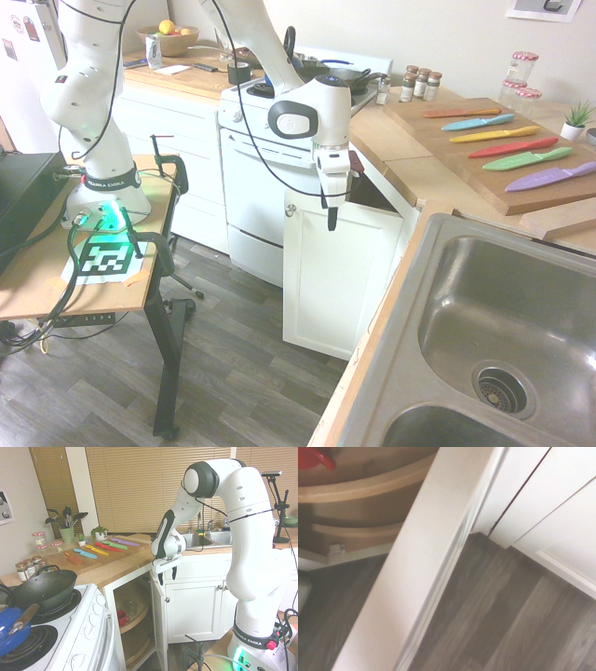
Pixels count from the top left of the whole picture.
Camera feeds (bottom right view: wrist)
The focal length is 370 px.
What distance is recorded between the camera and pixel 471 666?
3.014ft

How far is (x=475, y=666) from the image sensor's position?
91.9cm

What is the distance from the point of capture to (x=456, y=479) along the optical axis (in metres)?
0.141

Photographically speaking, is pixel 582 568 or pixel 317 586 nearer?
pixel 582 568

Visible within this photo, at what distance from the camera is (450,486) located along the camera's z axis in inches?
5.52

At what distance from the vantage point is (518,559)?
37.17 inches

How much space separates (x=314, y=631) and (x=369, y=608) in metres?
0.855

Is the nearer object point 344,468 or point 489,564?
point 344,468

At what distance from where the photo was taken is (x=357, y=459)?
1.673 ft

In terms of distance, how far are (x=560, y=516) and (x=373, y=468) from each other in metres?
0.279

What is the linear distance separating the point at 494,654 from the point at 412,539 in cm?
83.0

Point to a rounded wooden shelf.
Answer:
(346, 489)

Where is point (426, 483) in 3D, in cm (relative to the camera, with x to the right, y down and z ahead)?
(-0.8, -2.9, 14.0)

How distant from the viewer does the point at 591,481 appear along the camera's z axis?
0.407 metres

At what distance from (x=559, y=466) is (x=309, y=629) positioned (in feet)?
2.420

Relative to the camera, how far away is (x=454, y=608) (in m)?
0.932

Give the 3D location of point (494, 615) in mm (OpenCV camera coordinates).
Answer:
(118, 142, 931)

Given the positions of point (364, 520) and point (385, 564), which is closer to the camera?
point (385, 564)
